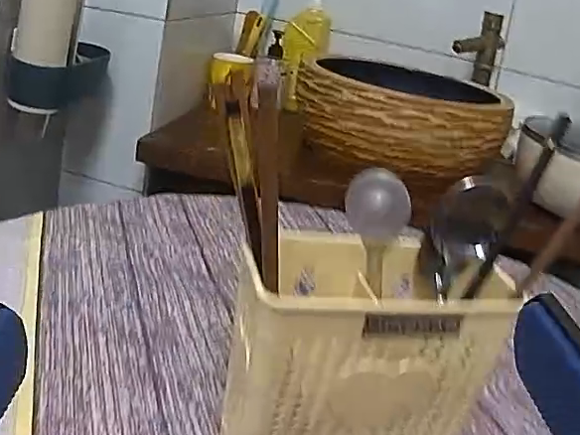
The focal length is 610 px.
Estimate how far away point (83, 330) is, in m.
0.436
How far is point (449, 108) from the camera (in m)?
0.864
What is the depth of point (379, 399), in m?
0.278
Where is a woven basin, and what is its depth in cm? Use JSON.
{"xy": [365, 111], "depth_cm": 89.2}
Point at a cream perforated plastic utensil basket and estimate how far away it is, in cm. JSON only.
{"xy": [349, 393], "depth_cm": 27.3}
